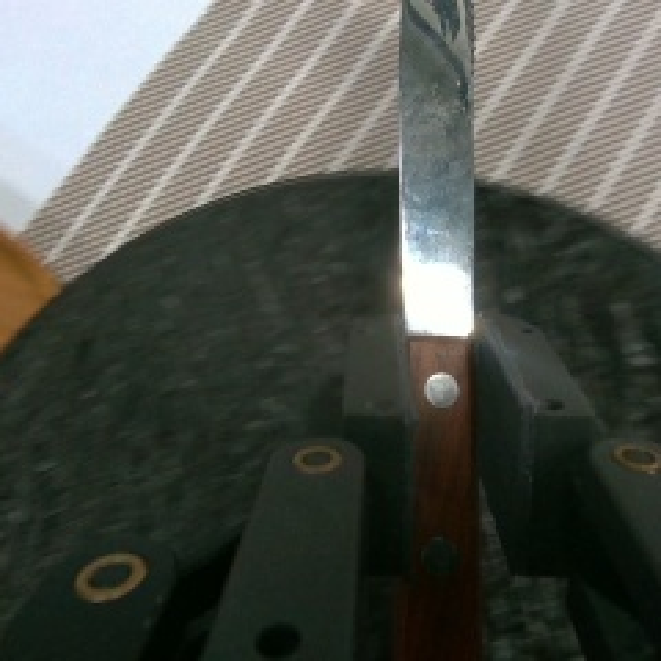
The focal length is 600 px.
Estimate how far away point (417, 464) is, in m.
0.09
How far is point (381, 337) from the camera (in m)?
0.09
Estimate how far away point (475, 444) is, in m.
0.09
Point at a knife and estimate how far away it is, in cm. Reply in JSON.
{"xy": [439, 599], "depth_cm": 8.7}
